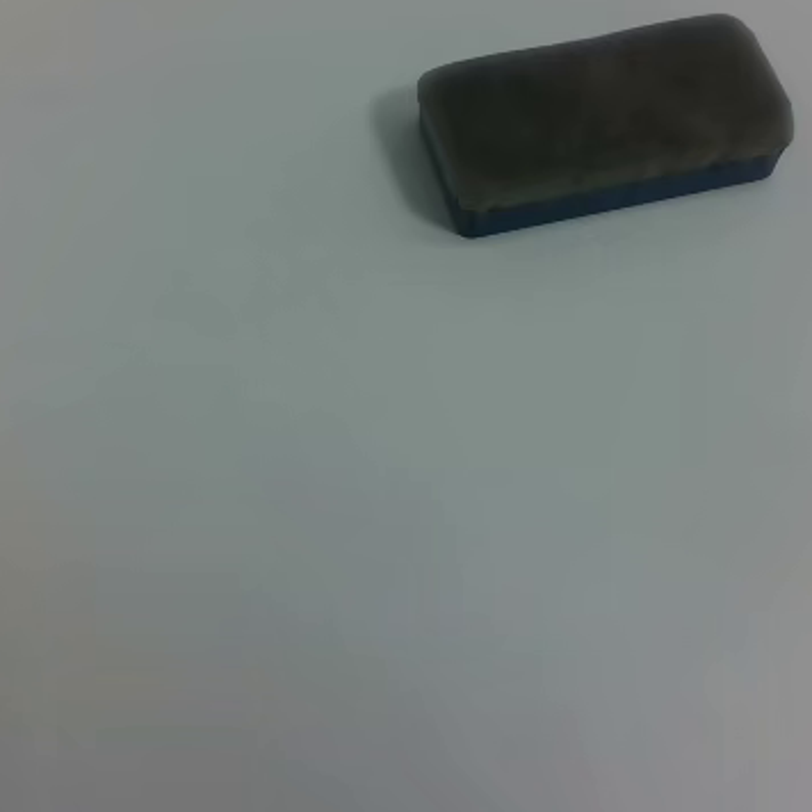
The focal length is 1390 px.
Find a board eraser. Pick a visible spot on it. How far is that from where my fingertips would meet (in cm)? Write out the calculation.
Where the fingertips would meet: pixel (437, 611), depth: about 12.0 cm
Board eraser: pixel (658, 112), depth: about 43.4 cm
Ahead = object depth - fingertip depth = 43.4 - 12.0 = 31.4 cm
Right of the fingertips: about 7.8 cm
Down from the fingertips: about -8.3 cm
Total distance = sqrt(ahead^2 + right^2 + down^2) = sqrt(31.4^2 + 7.8^2 + (-8.3)^2) = 33.4 cm
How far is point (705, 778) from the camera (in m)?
0.35
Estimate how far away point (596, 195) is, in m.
0.43
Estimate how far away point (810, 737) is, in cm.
35.5
